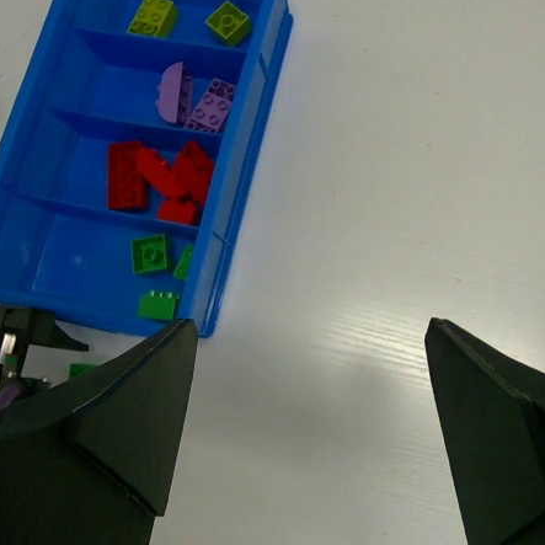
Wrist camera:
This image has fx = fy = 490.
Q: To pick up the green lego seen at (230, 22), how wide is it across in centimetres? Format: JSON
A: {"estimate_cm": 3.9}
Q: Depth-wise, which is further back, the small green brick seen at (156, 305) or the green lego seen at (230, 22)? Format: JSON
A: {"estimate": "green lego"}
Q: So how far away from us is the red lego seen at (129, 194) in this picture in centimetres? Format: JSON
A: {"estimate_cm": 44.3}
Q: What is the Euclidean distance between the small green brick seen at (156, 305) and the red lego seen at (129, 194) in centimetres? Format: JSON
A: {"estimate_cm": 10.9}
